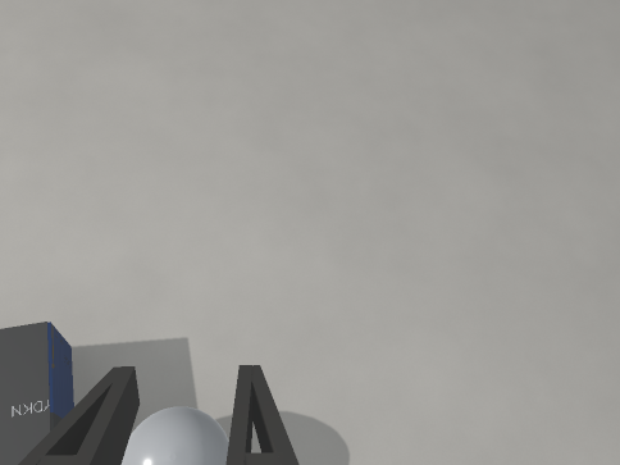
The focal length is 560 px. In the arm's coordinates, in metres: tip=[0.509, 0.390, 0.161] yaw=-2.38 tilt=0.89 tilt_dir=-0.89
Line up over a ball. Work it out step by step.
Ball: at (176, 454)
Where the gripper would land if lowered straight down: (204, 445)
Gap right in the image: about -0.010 m
Gap up in the image: about -0.003 m
Image right, in the arm's axes = (cos(yaw), sin(yaw)) = (cos(-2.38), sin(-2.38)) = (-0.724, -0.690)
Image up, in the arm's axes = (-sin(yaw), cos(yaw)) = (0.690, -0.724)
Move = gap right * image right + gap up * image up = -0.010 * (-0.724, -0.690) + (-0.003) * (0.690, -0.724) = (0.005, 0.009) m
New position = tip + move = (0.509, 0.390) + (0.005, 0.009) = (0.514, 0.399) m
Length of the move = sqrt(0.005^2 + 0.009^2) = 0.010 m
Lined up to begin with (within 0.02 m)? 0.010 < 0.02, so yes
